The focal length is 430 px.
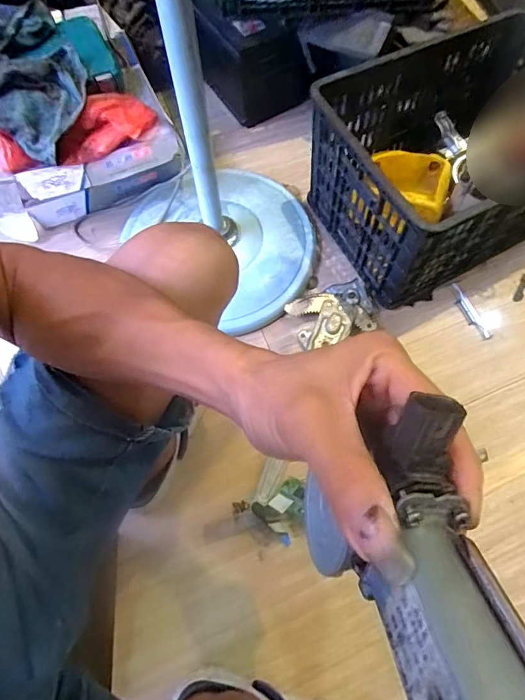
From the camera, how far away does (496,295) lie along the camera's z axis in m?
0.810

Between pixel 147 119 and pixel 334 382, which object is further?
pixel 147 119

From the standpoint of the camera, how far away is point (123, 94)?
0.793 metres

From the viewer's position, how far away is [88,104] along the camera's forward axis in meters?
0.777

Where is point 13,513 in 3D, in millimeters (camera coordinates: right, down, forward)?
(-207, 134, 393)

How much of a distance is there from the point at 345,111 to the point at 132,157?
41.5 cm

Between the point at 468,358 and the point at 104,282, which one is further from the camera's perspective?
the point at 468,358

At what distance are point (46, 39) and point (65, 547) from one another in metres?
0.855

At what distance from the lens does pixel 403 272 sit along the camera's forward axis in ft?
2.288

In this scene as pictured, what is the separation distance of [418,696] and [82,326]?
0.843ft

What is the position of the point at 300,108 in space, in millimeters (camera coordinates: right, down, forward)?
(97, -604, 996)

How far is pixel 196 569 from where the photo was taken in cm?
69.4

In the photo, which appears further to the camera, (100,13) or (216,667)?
(100,13)

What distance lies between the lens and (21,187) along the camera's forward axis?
0.778 meters

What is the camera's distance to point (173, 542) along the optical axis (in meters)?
0.701

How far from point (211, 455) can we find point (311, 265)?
15.65 inches

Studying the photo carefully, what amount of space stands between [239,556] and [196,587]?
0.074 metres

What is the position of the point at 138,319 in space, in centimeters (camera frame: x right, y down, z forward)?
(-7.9, -2.1, 28.1)

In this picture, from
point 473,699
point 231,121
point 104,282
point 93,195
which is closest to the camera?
point 473,699

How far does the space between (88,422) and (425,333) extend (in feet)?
2.055

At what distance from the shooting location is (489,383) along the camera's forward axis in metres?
0.752

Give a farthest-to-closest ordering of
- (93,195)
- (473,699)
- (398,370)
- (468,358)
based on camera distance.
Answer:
(93,195) → (468,358) → (398,370) → (473,699)

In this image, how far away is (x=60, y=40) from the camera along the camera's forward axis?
76.9cm
